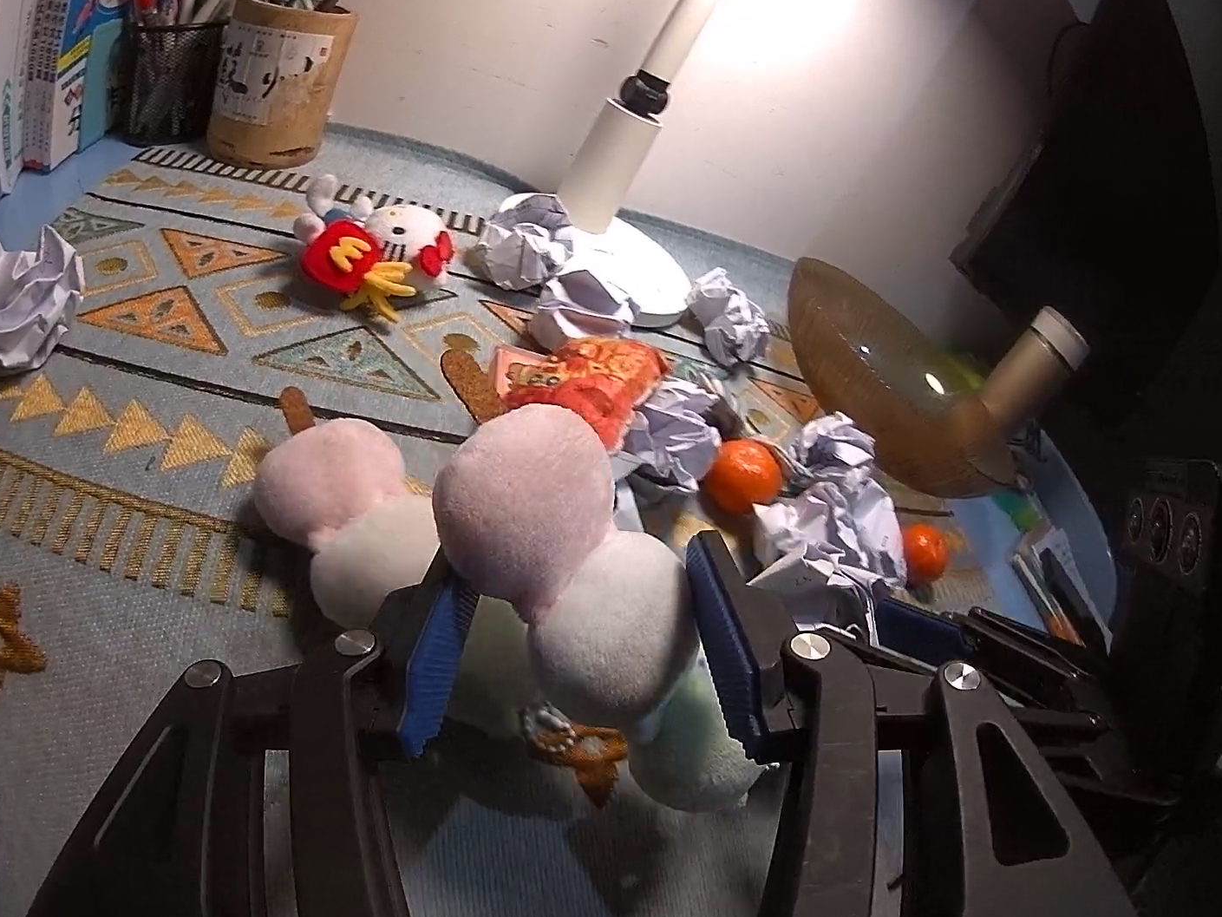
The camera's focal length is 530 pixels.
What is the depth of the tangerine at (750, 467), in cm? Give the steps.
Real size ≈ 4.1 cm
Opposite edges: (727, 514), (764, 441)
Apparent size = √((764 - 727)² + (514 - 441)²) = 82 px
Distance = focal length × real size / apparent size = 530 × 4.1 / 82 = 26.5 cm
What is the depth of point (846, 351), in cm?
31.3
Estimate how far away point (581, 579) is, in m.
0.103
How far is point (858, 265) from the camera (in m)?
0.545
